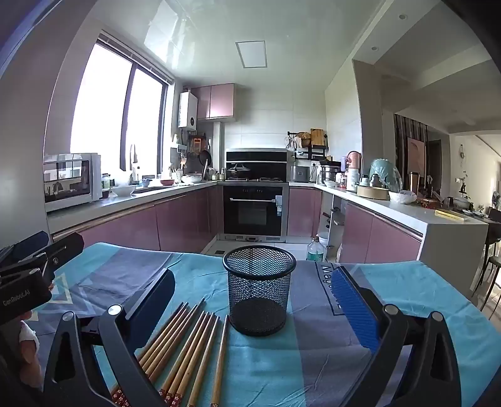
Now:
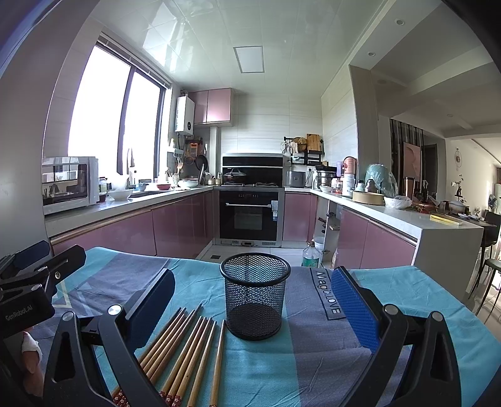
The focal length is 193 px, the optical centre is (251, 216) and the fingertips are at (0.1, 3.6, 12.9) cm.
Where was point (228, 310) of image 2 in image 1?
[231, 305]
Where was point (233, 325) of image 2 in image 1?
[236, 320]
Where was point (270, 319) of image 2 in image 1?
[274, 314]
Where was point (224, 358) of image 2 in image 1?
[226, 354]
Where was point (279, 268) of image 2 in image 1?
[284, 261]
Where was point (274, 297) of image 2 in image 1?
[279, 291]
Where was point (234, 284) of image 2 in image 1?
[238, 277]
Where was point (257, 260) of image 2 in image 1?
[261, 253]
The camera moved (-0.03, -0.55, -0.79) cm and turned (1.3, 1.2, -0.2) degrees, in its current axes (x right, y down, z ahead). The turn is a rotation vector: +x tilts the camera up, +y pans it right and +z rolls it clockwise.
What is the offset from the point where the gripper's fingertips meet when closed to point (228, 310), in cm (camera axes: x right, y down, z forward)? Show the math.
Match in image 1: (231, 305)
Lens distortion: small
Without the rotation = (231, 305) rotated by (-1.3, -1.2, 0.2) degrees = (226, 311)
Disparity in x = 226 − 228 = -2 px, too small to triangulate
Depth by eye ≈ 23.4 cm
Right of the camera ≈ -3.1 cm
Down from the camera ≈ 12.5 cm
Offset = (right, down, depth) − fingertips = (-3.1, 12.5, 23.4) − (0.1, 3.6, 12.9) = (-3.2, 8.9, 10.5) cm
Between the fingers? no
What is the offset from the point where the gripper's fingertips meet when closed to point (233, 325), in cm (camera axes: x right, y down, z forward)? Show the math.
Match in image 1: (236, 320)
Lens distortion: too large to triangulate
Depth by eye ≈ 22.8 cm
Right of the camera ≈ -2.5 cm
Down from the camera ≈ 14.5 cm
Offset = (right, down, depth) − fingertips = (-2.5, 14.5, 22.8) − (0.1, 3.6, 12.9) = (-2.6, 10.9, 9.9) cm
Between the fingers? no
